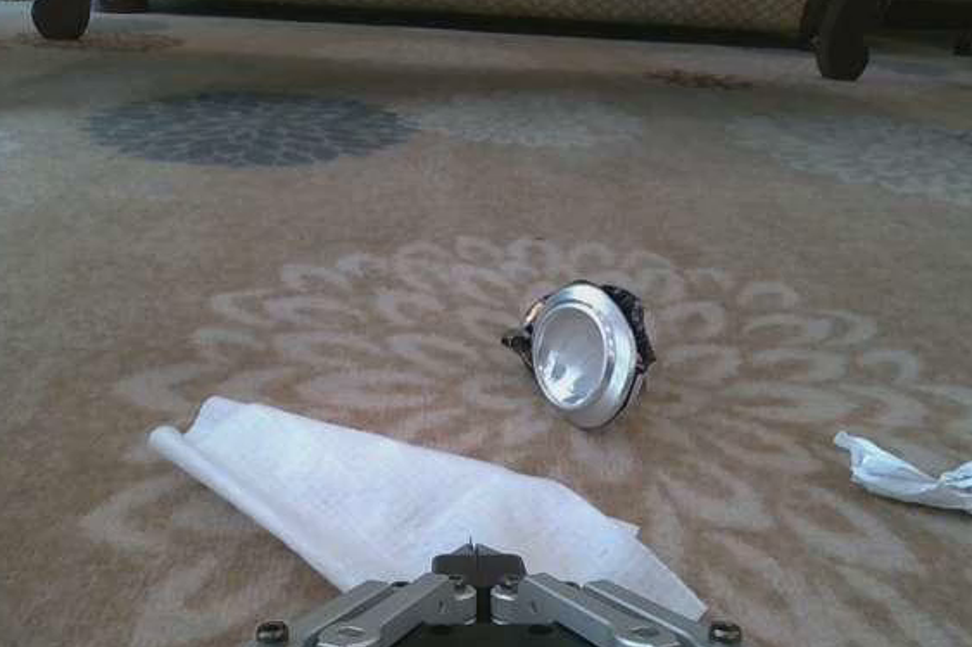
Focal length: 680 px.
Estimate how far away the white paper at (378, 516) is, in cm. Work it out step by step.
Actual size ≈ 20.2 cm
Endpoints: (177, 465), (699, 598)
Apparent size = √((699 - 177)² + (598 - 465)²) = 539 px
Distance = focal length · actual size / apparent size = 680 · 20.2 / 539 = 25.5 cm
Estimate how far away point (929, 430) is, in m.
0.33
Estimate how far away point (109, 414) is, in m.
0.31
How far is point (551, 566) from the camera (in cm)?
23.7
